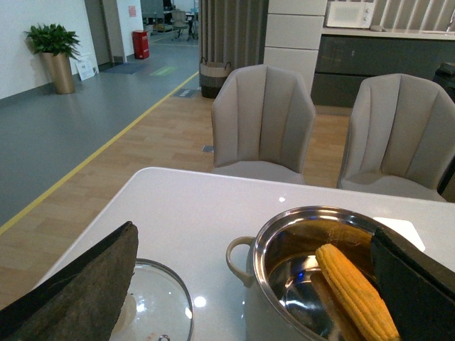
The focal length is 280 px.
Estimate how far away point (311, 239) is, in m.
0.453
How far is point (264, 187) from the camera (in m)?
0.777
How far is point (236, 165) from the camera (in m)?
1.456
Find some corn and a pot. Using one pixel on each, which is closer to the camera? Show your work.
Corn: at (359, 298), depth ≈ 36.9 cm
Pot: at (269, 296), depth ≈ 31.8 cm
Depths: 31.8 < 36.9
Answer: pot
